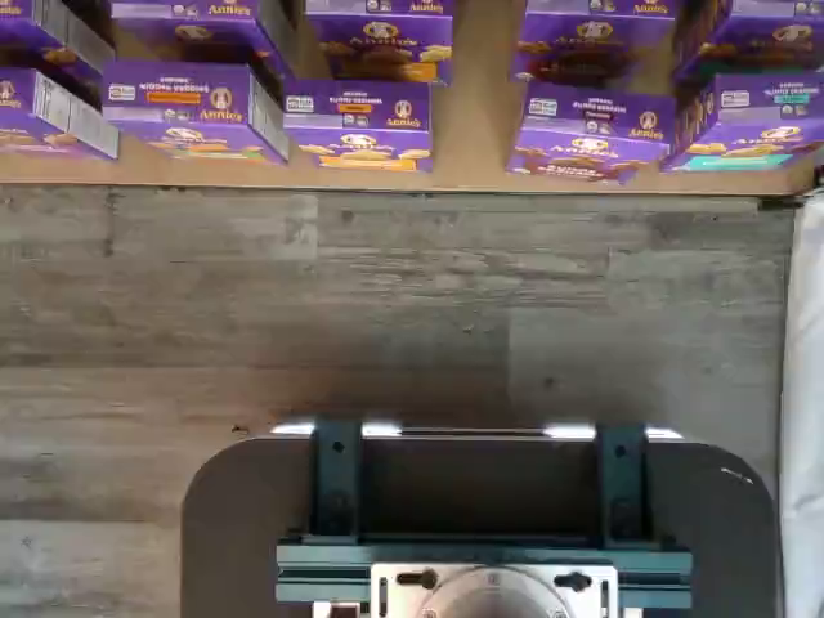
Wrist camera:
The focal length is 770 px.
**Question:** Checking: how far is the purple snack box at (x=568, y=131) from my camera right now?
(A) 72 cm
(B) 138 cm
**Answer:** A

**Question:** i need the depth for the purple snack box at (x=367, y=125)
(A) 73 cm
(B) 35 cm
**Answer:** A

